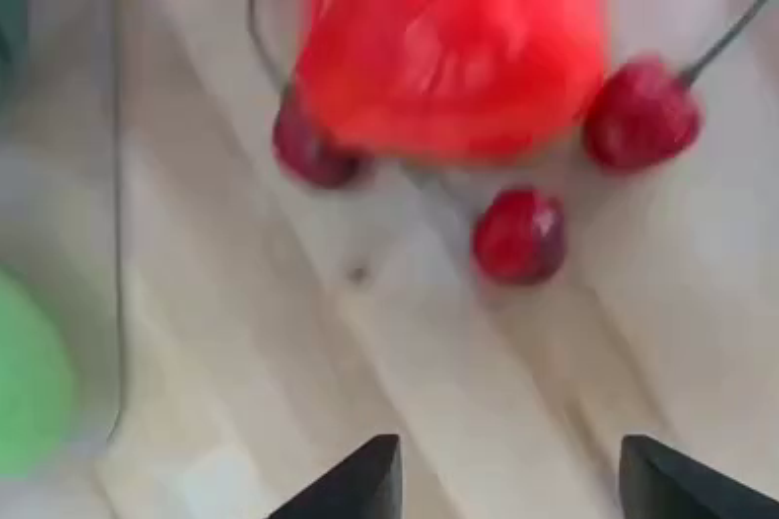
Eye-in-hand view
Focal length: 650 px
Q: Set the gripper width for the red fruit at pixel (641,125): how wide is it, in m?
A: ~0.022 m
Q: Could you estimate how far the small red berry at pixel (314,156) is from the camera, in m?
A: ~0.143 m
